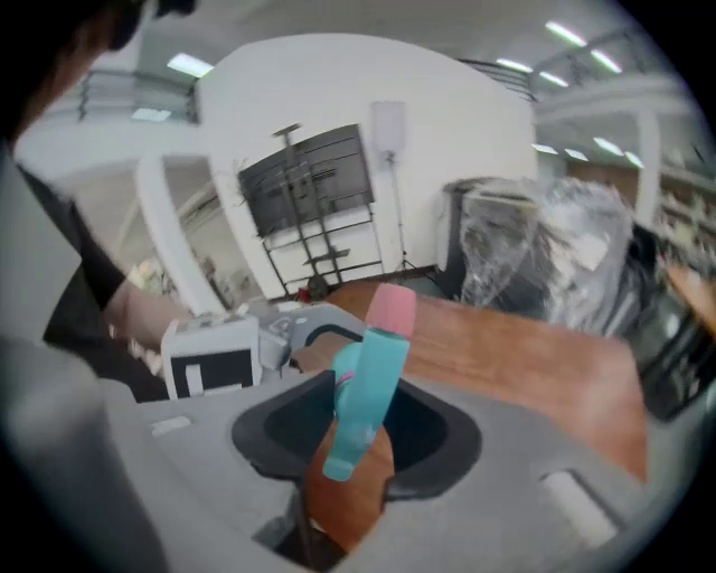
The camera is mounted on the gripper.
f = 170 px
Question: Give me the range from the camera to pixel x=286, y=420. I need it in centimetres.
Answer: Looking through the camera, pixel x=286, y=420 is about 5.9 cm away.

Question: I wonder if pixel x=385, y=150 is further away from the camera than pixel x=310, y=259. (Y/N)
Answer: N

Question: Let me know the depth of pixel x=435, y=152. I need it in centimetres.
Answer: The distance between the camera and pixel x=435, y=152 comes out to 121.8 cm.

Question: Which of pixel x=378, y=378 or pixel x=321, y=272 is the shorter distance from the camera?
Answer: Out of pixel x=378, y=378 and pixel x=321, y=272, closest to the camera is pixel x=378, y=378.

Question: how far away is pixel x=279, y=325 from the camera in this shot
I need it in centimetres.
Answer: From where the picture was taken, pixel x=279, y=325 is about 13.7 cm away.

